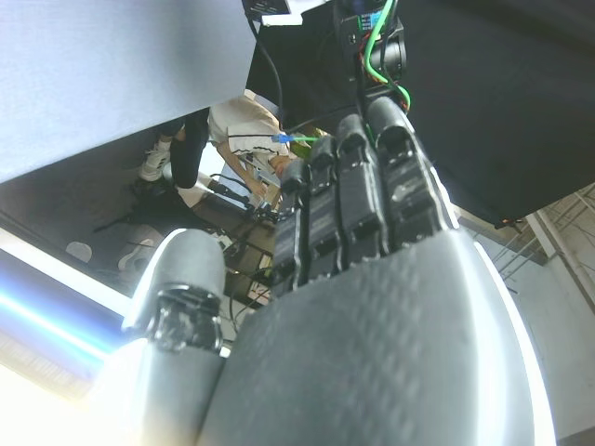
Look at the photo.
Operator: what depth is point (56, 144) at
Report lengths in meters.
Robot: 0.237 meters
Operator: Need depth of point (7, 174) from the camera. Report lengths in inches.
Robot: 8.3 inches
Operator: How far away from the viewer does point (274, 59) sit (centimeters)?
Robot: 70.0 centimeters
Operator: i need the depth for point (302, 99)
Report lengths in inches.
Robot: 29.3 inches
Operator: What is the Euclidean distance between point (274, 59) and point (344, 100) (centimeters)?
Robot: 18.4 centimeters
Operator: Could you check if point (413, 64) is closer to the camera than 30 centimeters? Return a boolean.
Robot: False
